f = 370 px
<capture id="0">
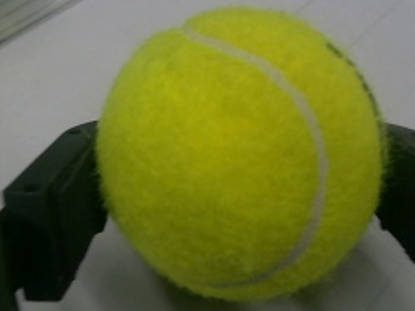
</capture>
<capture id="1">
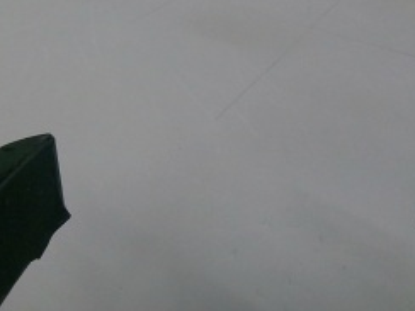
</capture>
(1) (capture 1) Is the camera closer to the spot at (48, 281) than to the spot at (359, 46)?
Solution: Yes
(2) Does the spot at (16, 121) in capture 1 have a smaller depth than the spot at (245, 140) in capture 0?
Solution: No
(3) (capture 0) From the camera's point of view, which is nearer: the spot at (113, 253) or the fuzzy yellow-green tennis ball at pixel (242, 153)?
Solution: The fuzzy yellow-green tennis ball at pixel (242, 153)
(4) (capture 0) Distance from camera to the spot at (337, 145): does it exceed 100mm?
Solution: No
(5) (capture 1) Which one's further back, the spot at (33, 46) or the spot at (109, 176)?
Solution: The spot at (33, 46)
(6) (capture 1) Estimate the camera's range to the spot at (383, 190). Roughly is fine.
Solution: 168mm
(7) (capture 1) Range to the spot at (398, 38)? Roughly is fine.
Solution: 270mm
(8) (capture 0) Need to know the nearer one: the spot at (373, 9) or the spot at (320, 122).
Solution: The spot at (320, 122)
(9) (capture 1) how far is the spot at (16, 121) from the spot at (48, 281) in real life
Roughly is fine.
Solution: 100mm
